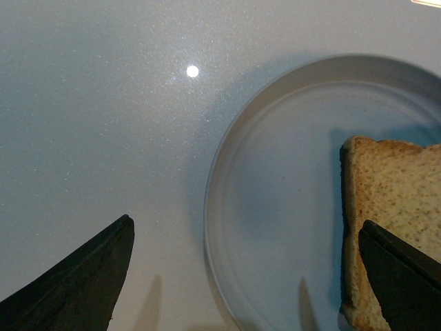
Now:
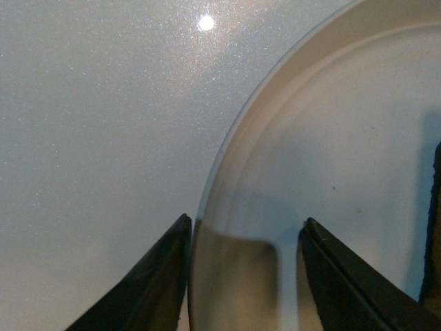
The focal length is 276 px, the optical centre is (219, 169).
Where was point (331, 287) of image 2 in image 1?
on the gripper
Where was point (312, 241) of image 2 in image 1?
on the gripper
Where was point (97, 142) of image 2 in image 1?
[148, 172]
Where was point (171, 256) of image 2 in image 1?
on the gripper
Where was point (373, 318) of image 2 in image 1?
on the gripper
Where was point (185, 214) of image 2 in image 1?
on the gripper
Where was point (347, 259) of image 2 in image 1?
on the gripper
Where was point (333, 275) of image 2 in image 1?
on the gripper
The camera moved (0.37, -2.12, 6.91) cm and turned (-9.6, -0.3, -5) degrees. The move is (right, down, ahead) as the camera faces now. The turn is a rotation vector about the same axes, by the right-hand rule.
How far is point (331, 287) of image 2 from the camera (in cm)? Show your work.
In image 1: it moves with the camera, so can't triangulate
Depth ≈ 8.0 cm
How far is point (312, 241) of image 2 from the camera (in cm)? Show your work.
In image 1: it moves with the camera, so can't triangulate
Depth ≈ 9.3 cm
